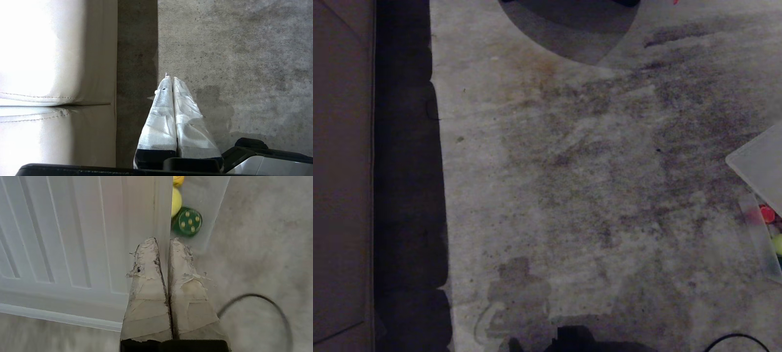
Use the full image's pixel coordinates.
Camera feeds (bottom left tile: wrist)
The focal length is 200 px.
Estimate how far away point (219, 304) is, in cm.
47.9
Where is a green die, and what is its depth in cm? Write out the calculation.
Location: (187, 222)
Edges: (181, 235), (192, 209)
Size in pixels = √((192 − 181)² + (235 − 209)²) = 28 px
Real size ≈ 6.1 cm
Depth = focal length × real size ÷ size in pixels = 200 × 6.1 ÷ 28 = 43.6 cm
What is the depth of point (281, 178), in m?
0.491
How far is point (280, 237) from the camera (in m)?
0.498
